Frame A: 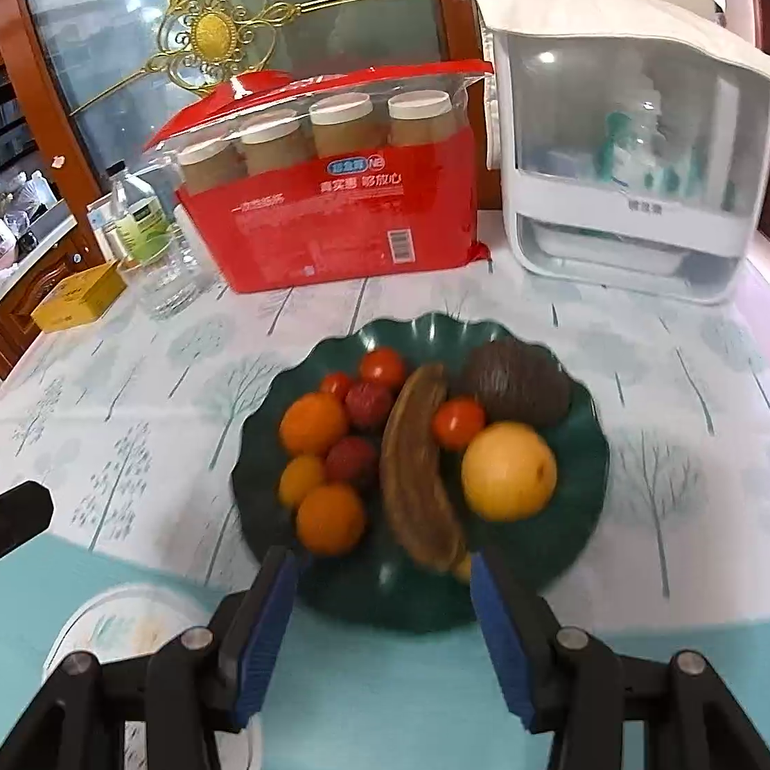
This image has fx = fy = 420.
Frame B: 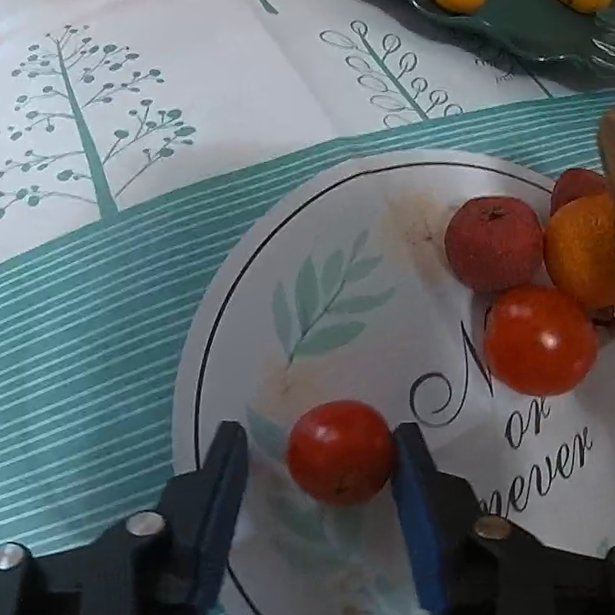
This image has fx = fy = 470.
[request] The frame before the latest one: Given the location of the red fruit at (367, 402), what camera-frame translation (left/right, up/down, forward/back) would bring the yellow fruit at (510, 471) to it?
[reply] Left: 7.6 cm, up: 4.2 cm and forward: 6.9 cm.
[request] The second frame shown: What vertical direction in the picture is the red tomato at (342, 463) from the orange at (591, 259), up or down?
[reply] Down.
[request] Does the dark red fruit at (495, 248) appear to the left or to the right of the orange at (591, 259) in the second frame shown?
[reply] Left.
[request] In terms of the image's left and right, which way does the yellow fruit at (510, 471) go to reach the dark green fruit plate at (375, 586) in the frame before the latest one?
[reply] Left.
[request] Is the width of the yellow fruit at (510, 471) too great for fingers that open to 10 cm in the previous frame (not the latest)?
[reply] No.
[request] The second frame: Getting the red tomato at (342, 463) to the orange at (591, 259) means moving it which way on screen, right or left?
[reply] Right.
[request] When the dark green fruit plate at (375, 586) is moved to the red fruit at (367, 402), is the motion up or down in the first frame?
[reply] Up.
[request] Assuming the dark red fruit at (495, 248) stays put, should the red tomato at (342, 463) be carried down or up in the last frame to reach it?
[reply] Up.
